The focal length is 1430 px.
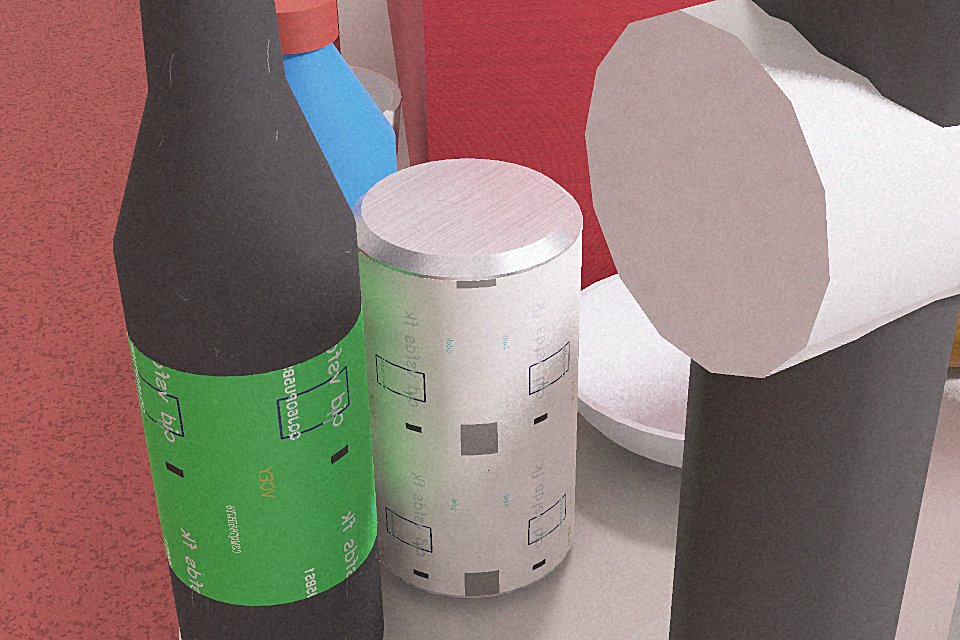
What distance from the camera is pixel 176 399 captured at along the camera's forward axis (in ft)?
1.155

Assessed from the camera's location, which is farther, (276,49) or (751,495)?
(276,49)

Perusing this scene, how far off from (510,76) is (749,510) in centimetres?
25.0

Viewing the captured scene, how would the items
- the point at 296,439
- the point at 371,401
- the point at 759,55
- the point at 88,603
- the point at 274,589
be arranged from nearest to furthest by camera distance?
1. the point at 759,55
2. the point at 296,439
3. the point at 274,589
4. the point at 371,401
5. the point at 88,603

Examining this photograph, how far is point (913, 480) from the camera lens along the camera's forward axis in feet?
0.962

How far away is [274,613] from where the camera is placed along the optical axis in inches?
15.21

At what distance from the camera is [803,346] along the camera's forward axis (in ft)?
0.797

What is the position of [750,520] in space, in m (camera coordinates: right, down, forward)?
(0.056, 0.041, 0.295)

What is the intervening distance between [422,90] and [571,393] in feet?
0.529

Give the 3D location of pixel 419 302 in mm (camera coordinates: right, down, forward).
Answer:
(-16, -5, 382)

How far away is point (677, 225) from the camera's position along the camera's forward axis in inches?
10.39

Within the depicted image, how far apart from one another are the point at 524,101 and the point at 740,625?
0.821ft

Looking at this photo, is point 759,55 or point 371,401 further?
point 371,401

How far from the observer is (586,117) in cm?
51.8

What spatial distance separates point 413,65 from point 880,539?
0.347 metres

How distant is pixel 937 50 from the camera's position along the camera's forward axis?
9.03 inches

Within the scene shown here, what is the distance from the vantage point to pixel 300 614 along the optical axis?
15.32 inches

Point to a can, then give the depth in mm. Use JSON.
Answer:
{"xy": [471, 372], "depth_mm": 392}
